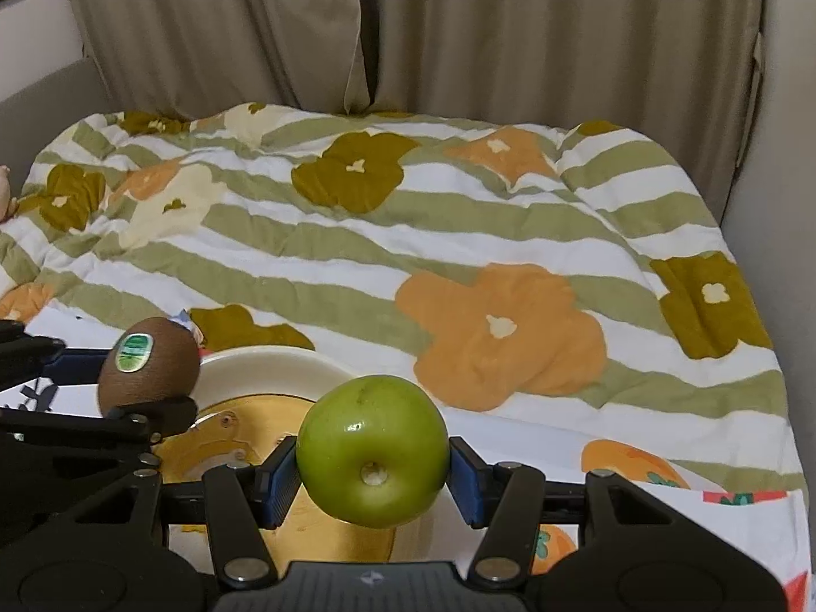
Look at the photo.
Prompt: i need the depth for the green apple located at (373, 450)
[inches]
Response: 4.6 in

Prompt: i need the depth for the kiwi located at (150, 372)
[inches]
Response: 6.8 in

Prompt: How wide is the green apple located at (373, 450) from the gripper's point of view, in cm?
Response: 4.6 cm

